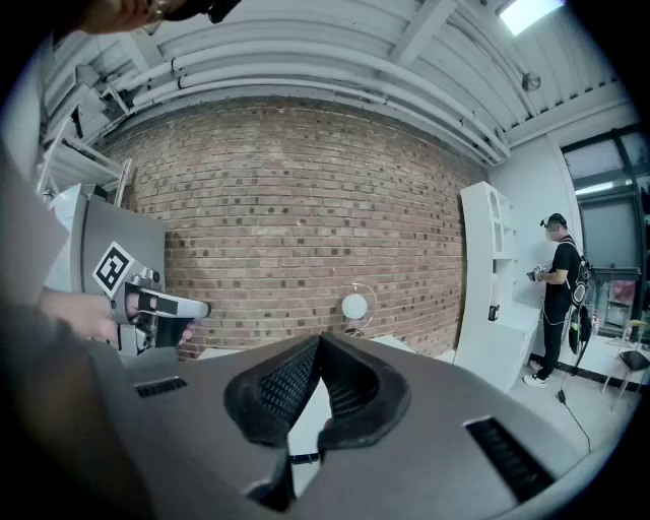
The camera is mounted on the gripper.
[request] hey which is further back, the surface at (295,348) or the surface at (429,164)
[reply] The surface at (429,164).
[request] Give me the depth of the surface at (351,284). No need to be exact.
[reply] 92 centimetres.
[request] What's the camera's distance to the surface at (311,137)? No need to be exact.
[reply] 89 centimetres.
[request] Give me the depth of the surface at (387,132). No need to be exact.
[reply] 101 centimetres.
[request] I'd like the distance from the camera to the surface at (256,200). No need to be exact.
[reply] 82 centimetres.
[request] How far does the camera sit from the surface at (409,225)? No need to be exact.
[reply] 102 centimetres.
